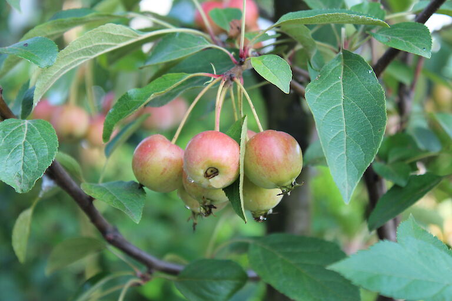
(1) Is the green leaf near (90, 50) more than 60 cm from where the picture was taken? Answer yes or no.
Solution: no
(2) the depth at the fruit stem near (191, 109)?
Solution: about 39.0 cm
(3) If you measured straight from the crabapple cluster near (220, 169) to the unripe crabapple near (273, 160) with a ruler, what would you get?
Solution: about 2.6 cm
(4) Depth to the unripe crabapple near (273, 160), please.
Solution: about 34.8 cm
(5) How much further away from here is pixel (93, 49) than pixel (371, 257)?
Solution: about 9.9 cm
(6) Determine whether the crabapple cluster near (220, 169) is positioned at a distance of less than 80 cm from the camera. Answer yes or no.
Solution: yes
